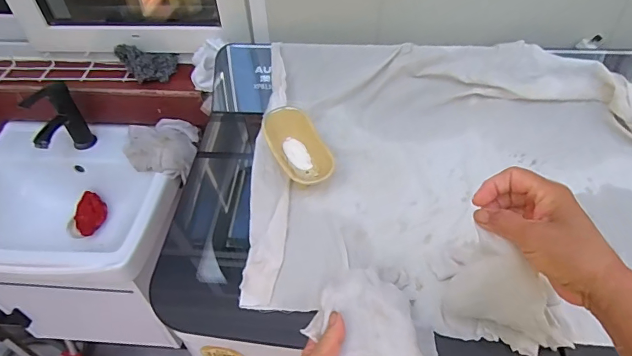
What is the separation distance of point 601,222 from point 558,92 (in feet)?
0.774

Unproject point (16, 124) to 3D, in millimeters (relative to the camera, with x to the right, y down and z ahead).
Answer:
(-724, -130, 1038)

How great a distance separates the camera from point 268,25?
31.33 inches

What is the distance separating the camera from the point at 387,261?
1.843 feet

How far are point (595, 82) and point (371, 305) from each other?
563 mm

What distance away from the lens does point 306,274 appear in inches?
21.75

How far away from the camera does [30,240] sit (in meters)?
0.928

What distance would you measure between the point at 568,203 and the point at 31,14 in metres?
1.036

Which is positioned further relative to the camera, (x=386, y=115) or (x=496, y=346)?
(x=386, y=115)

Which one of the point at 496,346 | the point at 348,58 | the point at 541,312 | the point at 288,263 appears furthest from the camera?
the point at 348,58

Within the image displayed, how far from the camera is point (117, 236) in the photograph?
3.165 ft

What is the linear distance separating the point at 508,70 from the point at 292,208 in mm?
441

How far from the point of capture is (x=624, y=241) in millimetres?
579

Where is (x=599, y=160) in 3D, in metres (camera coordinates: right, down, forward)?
(0.435, -0.027, 0.658)

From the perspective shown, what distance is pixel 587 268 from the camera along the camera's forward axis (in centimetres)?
32.2

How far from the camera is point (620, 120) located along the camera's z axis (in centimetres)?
68.1

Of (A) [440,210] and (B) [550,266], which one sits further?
(A) [440,210]

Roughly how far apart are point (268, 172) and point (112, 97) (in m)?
0.508

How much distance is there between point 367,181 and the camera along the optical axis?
2.130 ft

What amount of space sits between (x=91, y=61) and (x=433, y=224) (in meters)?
0.827

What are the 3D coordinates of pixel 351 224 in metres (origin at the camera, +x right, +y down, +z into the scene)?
(0.050, 0.065, 0.600)

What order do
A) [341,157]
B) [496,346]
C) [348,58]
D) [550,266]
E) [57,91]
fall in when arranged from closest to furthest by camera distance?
1. [550,266]
2. [496,346]
3. [341,157]
4. [348,58]
5. [57,91]

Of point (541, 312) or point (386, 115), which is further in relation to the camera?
point (386, 115)
